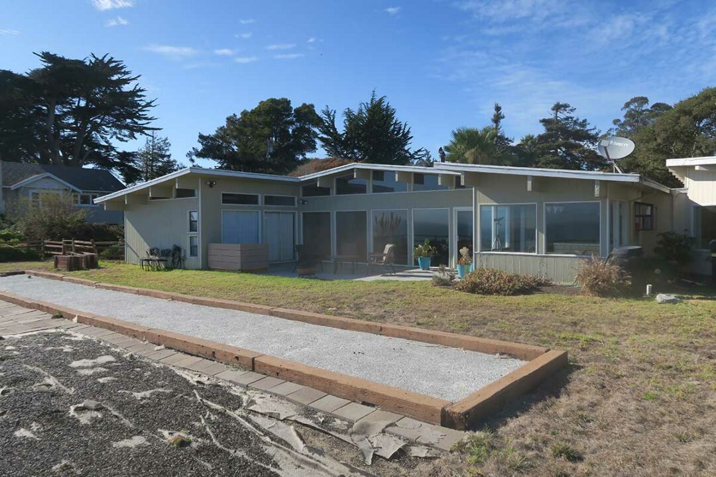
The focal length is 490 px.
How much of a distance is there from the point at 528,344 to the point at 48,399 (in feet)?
16.6

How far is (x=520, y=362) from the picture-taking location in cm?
534

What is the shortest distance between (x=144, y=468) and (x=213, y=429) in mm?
648

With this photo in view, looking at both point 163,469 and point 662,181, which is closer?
point 163,469

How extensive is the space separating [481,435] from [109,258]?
67.0ft

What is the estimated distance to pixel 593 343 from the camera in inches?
231

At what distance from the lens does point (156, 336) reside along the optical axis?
6.61m

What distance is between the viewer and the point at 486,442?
346 cm

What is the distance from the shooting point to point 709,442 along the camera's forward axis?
3.31 metres

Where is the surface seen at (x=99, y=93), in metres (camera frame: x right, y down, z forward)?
(-24.48, -13.73, 46.84)

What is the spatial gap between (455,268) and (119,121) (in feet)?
147

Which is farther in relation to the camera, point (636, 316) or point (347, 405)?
point (636, 316)

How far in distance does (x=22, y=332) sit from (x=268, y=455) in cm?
599

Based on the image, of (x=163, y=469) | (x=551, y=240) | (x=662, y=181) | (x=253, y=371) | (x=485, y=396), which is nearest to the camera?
(x=163, y=469)

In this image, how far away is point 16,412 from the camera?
14.2 feet

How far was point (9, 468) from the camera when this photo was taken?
3.35 metres

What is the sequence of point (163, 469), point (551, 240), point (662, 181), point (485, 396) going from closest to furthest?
point (163, 469), point (485, 396), point (551, 240), point (662, 181)

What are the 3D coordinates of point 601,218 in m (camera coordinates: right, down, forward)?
(5.18, -0.43, 10.50)

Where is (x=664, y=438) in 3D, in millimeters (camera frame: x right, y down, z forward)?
(2110, 1380, 3400)

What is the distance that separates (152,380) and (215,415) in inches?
50.6

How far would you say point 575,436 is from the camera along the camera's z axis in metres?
3.50

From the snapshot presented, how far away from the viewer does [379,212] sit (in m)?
15.8

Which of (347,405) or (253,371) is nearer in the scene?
(347,405)
